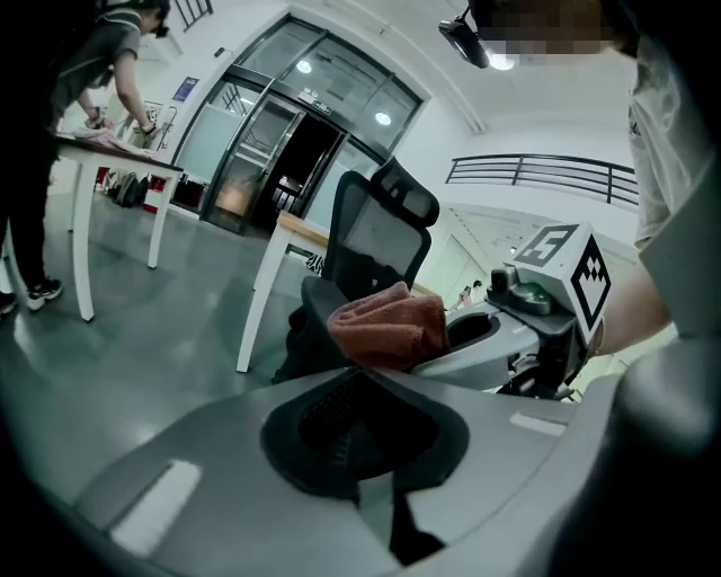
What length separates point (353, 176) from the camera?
1.626 feet

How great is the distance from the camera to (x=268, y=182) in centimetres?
241.9

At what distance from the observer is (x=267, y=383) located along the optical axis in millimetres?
700

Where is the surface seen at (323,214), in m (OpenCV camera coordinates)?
(-0.657, -1.291, 2.960)

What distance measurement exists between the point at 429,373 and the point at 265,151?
3.385 m

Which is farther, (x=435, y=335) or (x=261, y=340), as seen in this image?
(x=261, y=340)

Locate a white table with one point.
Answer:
[113,153]

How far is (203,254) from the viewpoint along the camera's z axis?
137.4 cm

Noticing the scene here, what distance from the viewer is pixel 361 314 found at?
0.428ft

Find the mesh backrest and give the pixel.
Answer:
(377, 231)

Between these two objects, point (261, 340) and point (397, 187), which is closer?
point (397, 187)

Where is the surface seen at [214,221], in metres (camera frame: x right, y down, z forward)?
(-2.427, -1.067, 2.250)

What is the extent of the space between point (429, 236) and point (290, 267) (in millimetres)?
2118

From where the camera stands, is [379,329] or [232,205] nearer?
[379,329]

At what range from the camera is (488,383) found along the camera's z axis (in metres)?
0.092

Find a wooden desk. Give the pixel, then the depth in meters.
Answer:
[299,231], 0.518 meters

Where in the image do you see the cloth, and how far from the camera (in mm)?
[389,327], 112 mm

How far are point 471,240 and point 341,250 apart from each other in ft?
16.804

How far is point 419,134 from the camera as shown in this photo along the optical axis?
2.647 meters

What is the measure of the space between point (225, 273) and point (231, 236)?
138.1 cm

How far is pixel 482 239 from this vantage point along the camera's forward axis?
3889mm
